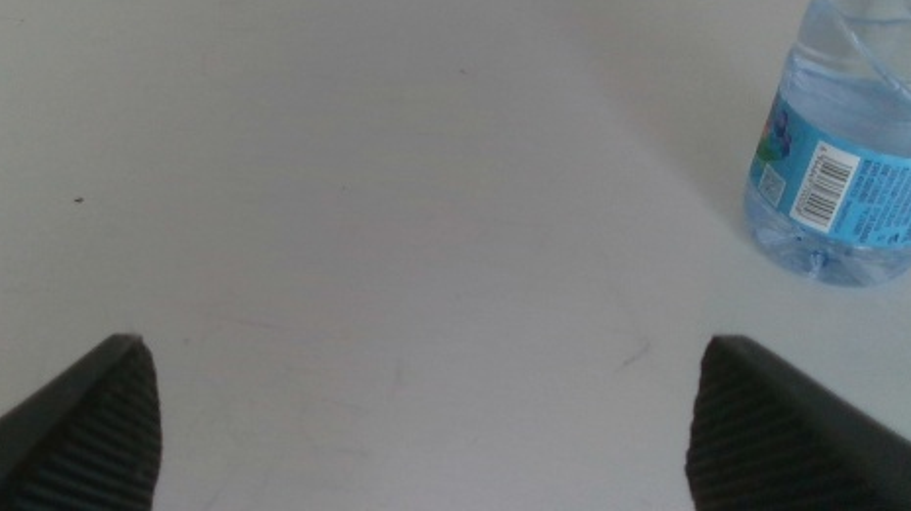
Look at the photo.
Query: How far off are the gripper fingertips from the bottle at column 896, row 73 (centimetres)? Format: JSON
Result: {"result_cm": 23.0}
